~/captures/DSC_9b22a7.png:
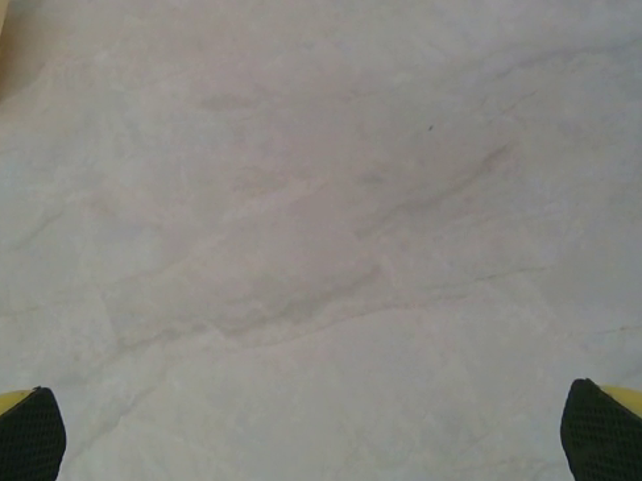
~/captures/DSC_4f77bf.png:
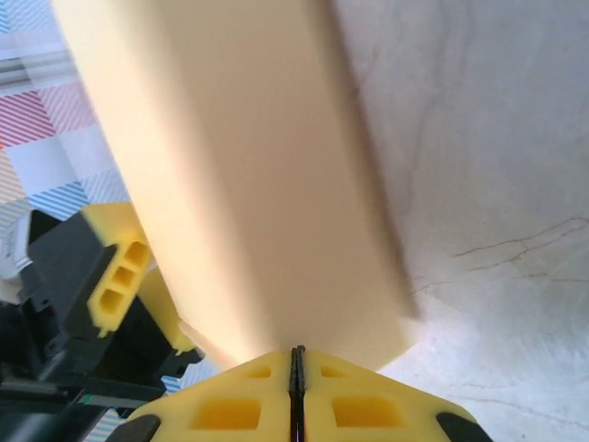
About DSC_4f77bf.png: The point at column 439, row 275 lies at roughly 4.1 inches from the camera.
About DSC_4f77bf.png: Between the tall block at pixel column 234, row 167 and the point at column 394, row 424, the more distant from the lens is the tall block at pixel column 234, row 167.
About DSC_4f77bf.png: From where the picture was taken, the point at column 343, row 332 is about 4.4 inches away.
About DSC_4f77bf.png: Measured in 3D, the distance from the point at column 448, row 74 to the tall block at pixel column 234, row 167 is 2.0 inches.
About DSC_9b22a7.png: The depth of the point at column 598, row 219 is 10.3 inches.
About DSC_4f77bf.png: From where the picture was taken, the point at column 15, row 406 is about 6.2 inches away.
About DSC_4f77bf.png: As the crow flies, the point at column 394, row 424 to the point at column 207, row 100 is 2.9 inches.
